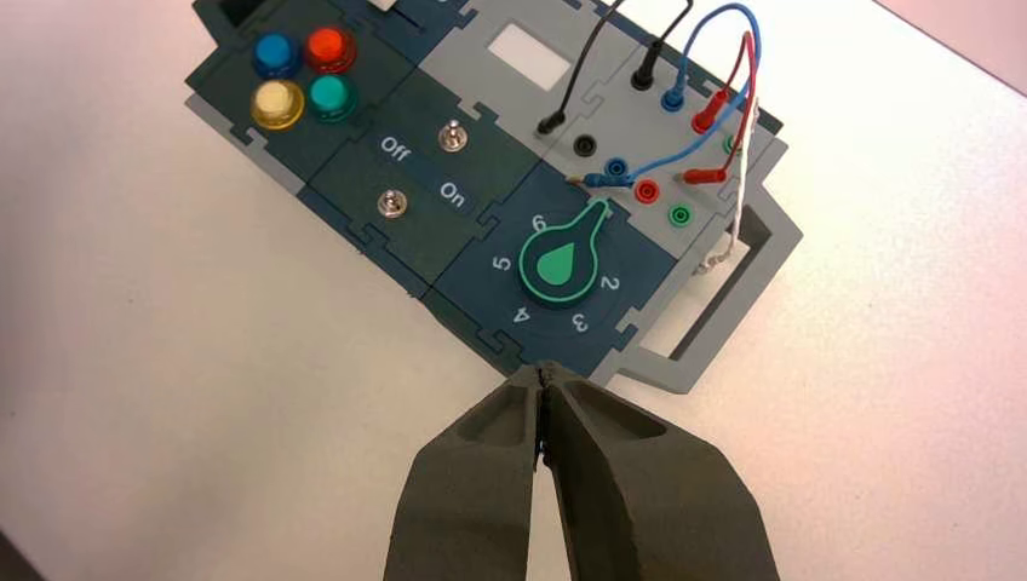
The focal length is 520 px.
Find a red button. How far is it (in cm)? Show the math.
Position in the image: (330, 42)
Edges: (305, 50), (356, 50)
Size in pixels = 356 - 305 = 51 px
Actual size ~ 3.0 cm
Distance from the camera = focal length * actual size / size in pixels = 520 * 3.0 / 51 = 30.6 cm
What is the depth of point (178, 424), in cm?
36.2
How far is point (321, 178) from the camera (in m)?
0.306
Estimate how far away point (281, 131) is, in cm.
31.3
